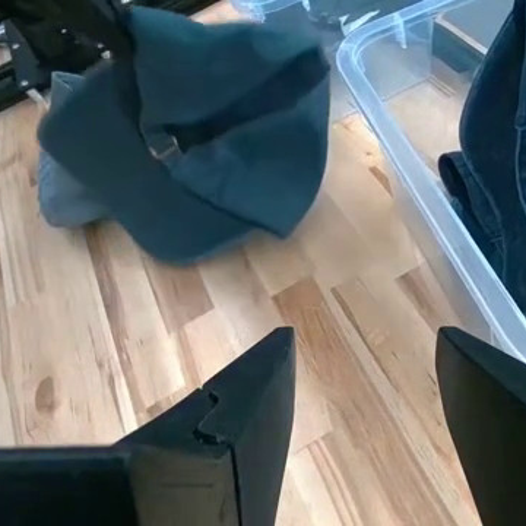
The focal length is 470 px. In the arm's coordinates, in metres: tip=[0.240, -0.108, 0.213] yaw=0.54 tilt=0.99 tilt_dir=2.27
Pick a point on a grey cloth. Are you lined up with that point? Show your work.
Grey cloth: pixel (72, 206)
Spot straight below the gripper: (433, 499)
Offset right in the picture ≈ -0.294 m
Offset up in the picture ≈ 0.244 m
Picture right, in the arm's axes = (cos(yaw), sin(yaw)) = (cos(0.54), sin(0.54)) = (0.858, 0.514)
Picture up, in the arm's axes = (-sin(yaw), cos(yaw)) = (-0.514, 0.858)
Move = offset right * picture right + offset up * picture up = -0.294 * (0.858, 0.514) + 0.244 * (-0.514, 0.858) = (-0.378, 0.058) m
Target = tip + move = (0.240, -0.108) + (-0.378, 0.058) = (-0.138, -0.050) m
Length of the move = sqrt((-0.378)^2 + 0.058^2) = 0.382 m
Lined up (within 0.02 m)? 0.382 >= 0.02, so no
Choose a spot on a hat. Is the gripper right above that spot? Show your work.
Hat: pixel (184, 132)
Spot straight below the gripper: (433, 499)
Offset right in the picture ≈ -0.146 m
Offset up in the picture ≈ 0.235 m
Picture right, in the arm's axes = (cos(yaw), sin(yaw)) = (cos(0.54), sin(0.54)) = (0.858, 0.514)
Picture up, in the arm's axes = (-sin(yaw), cos(yaw)) = (-0.514, 0.858)
Move = offset right * picture right + offset up * picture up = -0.146 * (0.858, 0.514) + 0.235 * (-0.514, 0.858) = (-0.246, 0.127) m
Target = tip + move = (0.240, -0.108) + (-0.246, 0.127) = (-0.006, 0.019) m
Length of the move = sqrt((-0.246)^2 + 0.127^2) = 0.277 m
Lined up (within 0.02 m)? 0.277 >= 0.02, so no
